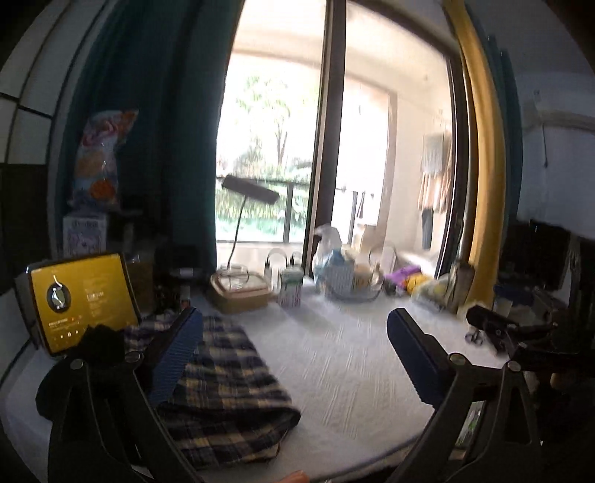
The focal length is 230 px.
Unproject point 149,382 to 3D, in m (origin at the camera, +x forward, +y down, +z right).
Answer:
(0.058, 0.049, -0.053)

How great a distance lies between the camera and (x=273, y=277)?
0.686m

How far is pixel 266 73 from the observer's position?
4.423ft

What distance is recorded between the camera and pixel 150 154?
49.7 cm

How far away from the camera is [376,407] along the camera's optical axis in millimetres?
282

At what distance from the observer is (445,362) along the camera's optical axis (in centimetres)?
6.5

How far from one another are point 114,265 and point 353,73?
260.8cm

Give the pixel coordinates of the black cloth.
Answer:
[99,344]

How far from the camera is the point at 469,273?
0.540 meters

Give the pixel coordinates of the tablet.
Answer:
(84,297)

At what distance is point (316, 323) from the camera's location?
21.47 inches

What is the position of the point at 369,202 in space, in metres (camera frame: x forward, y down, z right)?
(2.405, -0.490, 0.811)

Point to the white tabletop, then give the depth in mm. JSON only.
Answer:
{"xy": [342, 364], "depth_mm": 395}

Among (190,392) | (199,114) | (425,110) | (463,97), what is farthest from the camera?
(425,110)

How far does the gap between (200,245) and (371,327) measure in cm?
49.8

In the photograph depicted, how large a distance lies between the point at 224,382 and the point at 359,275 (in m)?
0.544

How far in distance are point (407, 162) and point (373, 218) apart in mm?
768

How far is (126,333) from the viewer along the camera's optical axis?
26.1cm

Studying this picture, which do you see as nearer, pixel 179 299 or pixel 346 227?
pixel 179 299

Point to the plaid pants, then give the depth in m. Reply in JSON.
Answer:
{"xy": [227, 390], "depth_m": 0.257}

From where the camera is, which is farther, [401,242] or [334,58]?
[401,242]
